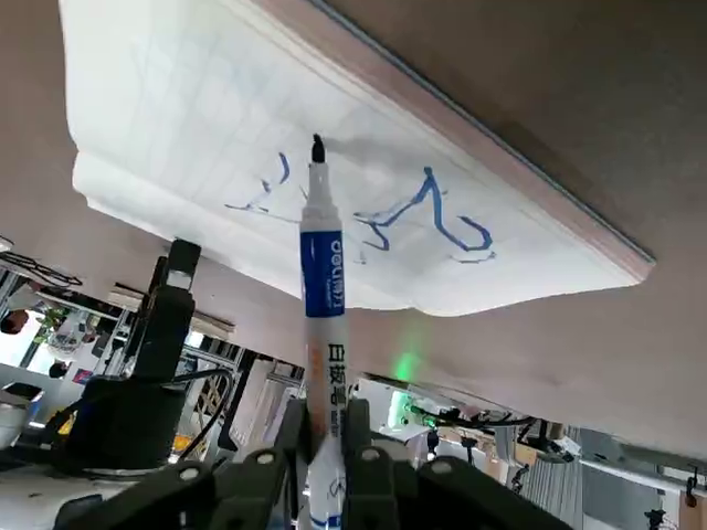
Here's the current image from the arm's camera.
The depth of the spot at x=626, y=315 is 22.1 cm.
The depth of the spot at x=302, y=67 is 11.2 cm.
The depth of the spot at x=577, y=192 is 13.9 cm.
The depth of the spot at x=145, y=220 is 29.4 cm.
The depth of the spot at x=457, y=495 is 9.1 cm.
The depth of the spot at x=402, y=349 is 52.7 cm.
